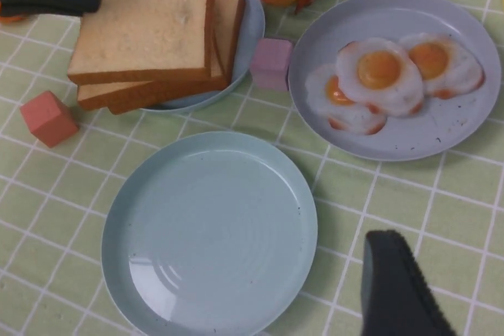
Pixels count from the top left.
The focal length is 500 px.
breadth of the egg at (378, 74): 7.3 cm.
